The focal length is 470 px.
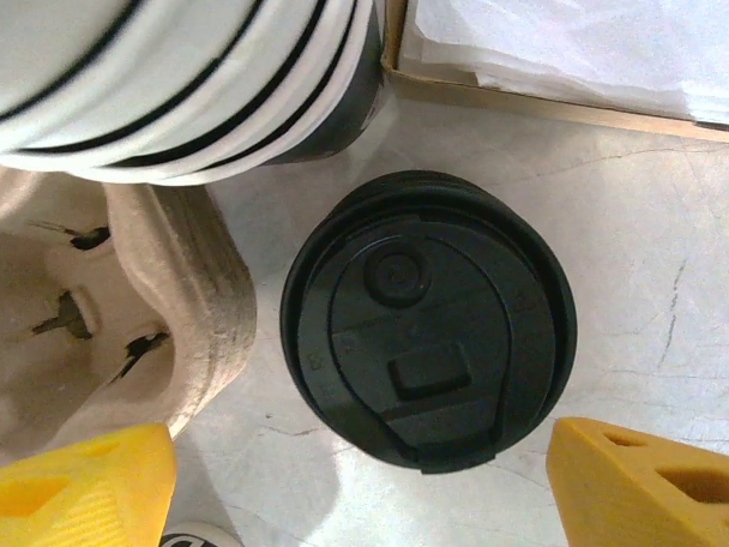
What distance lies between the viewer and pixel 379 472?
0.742ft

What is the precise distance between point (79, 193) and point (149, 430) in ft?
0.36

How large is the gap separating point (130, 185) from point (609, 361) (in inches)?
7.59

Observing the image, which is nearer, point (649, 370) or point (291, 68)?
point (291, 68)

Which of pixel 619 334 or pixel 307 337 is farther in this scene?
pixel 619 334

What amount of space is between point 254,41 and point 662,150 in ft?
0.58

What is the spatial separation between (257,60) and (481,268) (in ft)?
0.26

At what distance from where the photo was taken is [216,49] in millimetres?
60

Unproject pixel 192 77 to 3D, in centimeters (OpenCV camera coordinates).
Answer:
(-2.3, -2.6, 6.2)

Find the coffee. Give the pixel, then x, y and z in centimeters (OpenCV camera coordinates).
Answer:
(426,335), at (1.7, 1.7, 13.1)

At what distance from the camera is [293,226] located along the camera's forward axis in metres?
0.21

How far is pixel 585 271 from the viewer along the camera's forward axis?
0.20 m

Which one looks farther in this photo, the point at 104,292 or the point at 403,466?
the point at 104,292

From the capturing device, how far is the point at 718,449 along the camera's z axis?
0.20 metres

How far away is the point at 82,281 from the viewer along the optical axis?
0.19 m

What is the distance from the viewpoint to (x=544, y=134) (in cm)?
18.8

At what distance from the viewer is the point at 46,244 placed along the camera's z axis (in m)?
0.18

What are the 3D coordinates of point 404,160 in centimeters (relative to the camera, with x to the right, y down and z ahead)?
(1.7, -4.8, 20.0)
